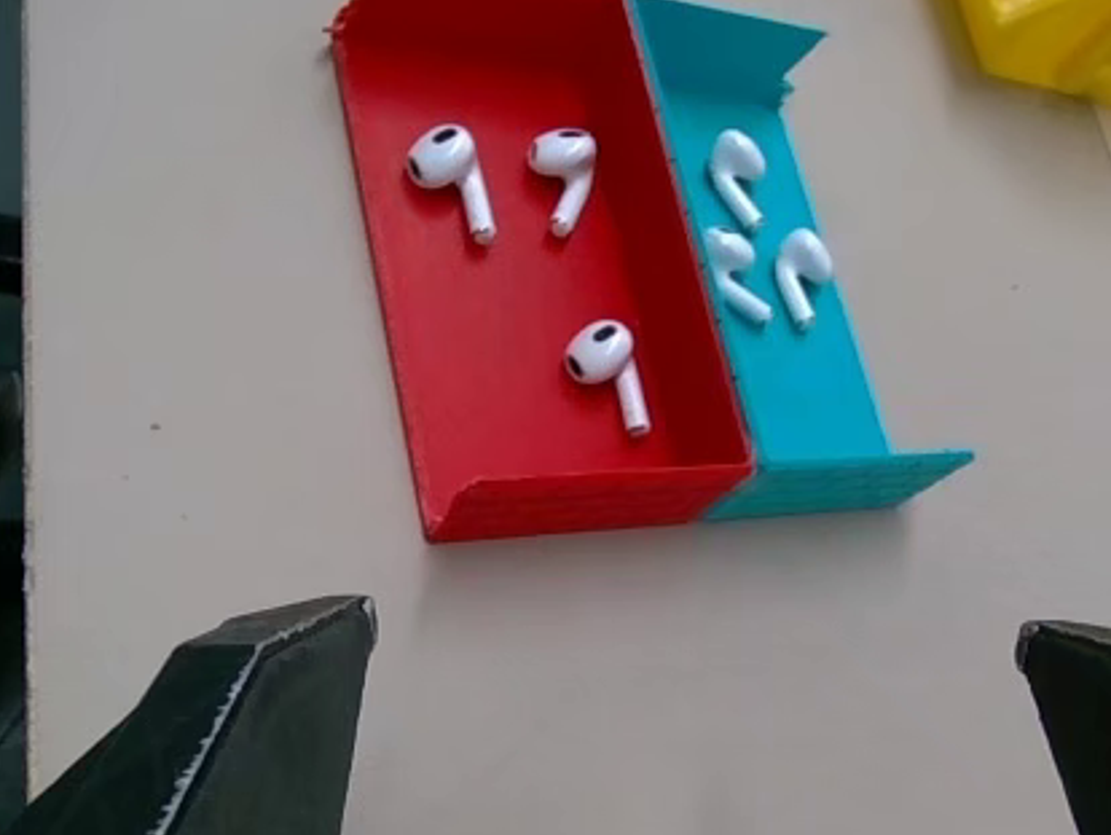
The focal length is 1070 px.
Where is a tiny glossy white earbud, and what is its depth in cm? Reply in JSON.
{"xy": [564, 154], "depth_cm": 28.3}
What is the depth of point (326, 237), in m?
0.26
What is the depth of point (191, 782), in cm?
6.3
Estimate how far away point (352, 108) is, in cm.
26.9
